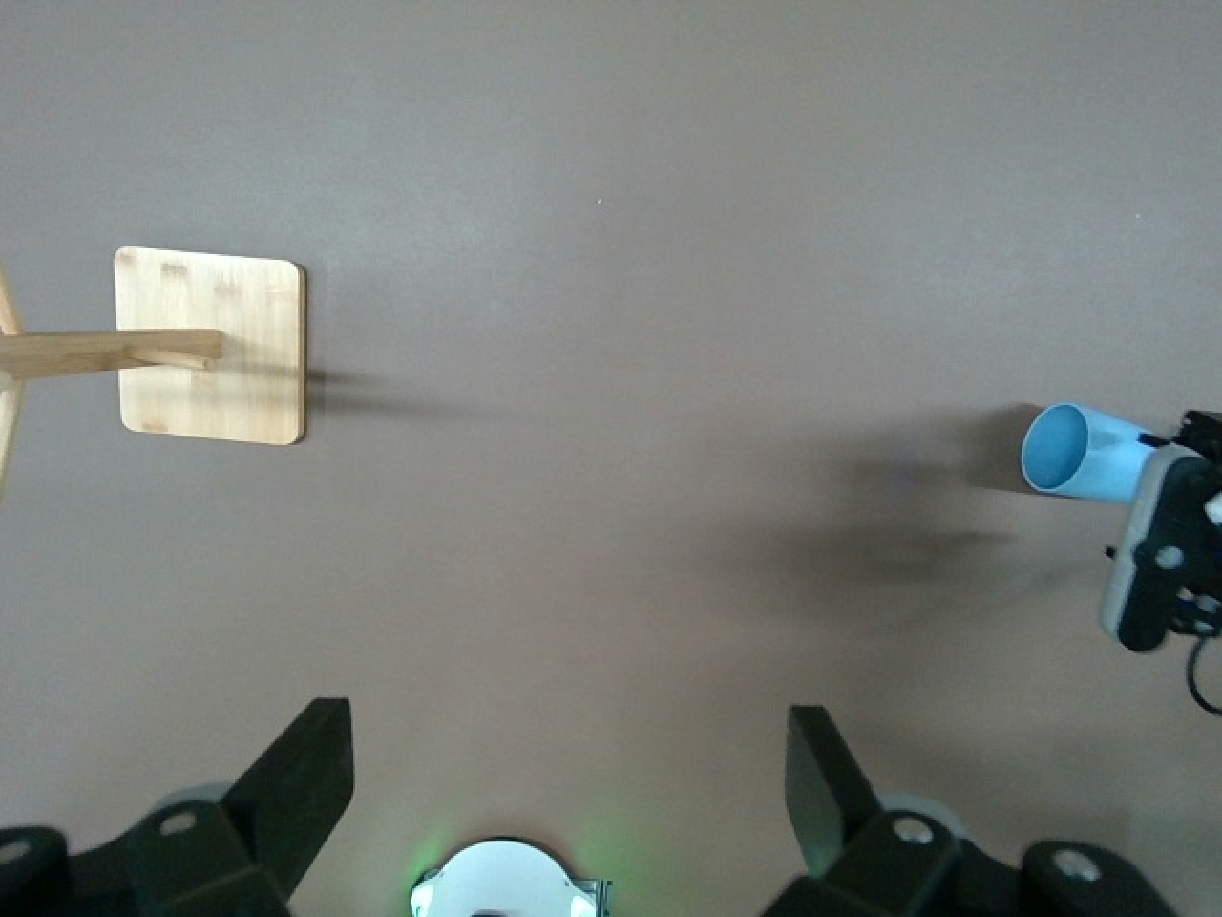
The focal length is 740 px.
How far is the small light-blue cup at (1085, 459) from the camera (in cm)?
60.8
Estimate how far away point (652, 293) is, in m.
0.64
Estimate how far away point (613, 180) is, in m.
0.62
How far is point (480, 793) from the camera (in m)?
0.73
